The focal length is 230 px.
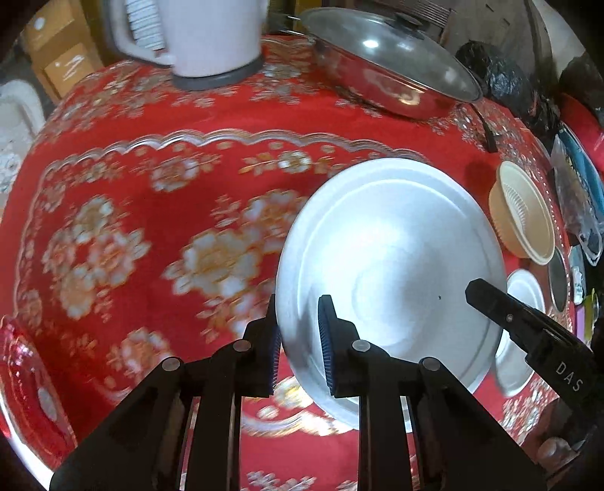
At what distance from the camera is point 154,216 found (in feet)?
0.59

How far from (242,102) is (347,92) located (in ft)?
0.45

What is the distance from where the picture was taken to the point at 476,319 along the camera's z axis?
4.70 inches

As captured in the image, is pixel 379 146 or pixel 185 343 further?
pixel 379 146

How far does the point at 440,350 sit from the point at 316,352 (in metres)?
0.09

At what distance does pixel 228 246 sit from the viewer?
0.588 feet

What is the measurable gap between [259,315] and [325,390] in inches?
3.43

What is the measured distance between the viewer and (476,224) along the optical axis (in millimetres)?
123

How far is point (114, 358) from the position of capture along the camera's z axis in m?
0.14

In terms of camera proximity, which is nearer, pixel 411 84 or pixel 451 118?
pixel 411 84

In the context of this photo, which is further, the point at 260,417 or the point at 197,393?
the point at 260,417

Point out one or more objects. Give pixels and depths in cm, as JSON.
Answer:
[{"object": "round white foam plate", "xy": [393, 280], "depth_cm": 14.9}, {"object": "red floral tablecloth", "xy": [151, 189], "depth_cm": 18.6}]

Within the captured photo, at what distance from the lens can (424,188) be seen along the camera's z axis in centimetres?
12.6

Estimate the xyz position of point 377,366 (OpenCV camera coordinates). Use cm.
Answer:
(2.6, 3.9, 6.7)

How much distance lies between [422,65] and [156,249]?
0.44 m

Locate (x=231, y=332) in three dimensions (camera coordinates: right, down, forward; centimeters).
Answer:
(-5.1, 6.3, 16.1)

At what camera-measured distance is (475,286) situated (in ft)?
0.39

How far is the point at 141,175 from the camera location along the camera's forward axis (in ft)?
0.62
